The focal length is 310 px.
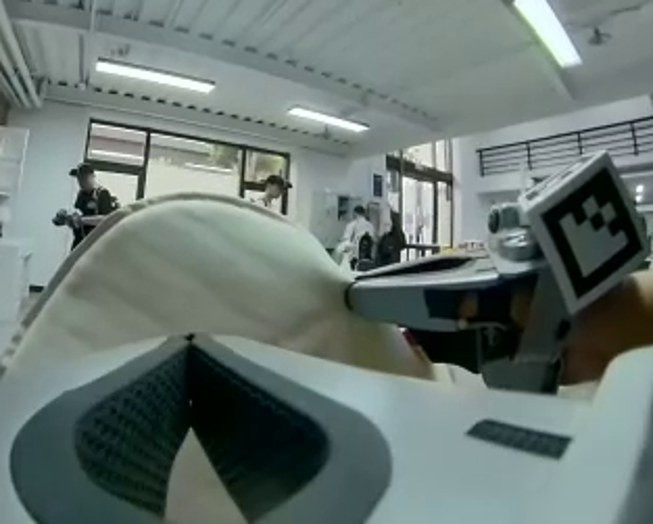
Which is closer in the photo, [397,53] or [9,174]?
[9,174]

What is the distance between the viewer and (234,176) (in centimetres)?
440.5

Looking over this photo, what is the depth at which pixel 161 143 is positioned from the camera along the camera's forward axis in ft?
11.781

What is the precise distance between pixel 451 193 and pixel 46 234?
22.232 feet

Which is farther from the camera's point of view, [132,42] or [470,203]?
[470,203]

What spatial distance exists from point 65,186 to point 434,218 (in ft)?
20.207

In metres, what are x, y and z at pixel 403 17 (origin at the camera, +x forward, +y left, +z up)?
(2.208, -0.779, 1.840)

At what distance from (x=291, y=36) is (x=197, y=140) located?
2222mm

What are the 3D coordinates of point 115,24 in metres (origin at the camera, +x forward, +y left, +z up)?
(1.608, 1.481, 1.853)

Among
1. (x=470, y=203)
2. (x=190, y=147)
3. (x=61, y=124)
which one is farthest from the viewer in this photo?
(x=470, y=203)

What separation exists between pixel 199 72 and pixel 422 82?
250.8 cm

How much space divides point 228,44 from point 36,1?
172.5cm

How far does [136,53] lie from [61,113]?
1.423 m

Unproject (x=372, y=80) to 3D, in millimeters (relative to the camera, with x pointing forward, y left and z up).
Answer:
(3325, -633, 1941)

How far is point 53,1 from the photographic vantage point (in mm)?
1203

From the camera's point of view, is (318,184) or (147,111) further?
(318,184)

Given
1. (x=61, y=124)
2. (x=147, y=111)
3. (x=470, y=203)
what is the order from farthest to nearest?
(x=470, y=203)
(x=147, y=111)
(x=61, y=124)

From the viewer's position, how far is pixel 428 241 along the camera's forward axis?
632.1 centimetres

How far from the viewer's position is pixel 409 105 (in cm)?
407.1

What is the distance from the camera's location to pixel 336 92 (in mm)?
3308

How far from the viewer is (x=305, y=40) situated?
8.045 ft

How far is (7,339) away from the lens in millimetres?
1585

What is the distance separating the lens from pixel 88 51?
1.952m
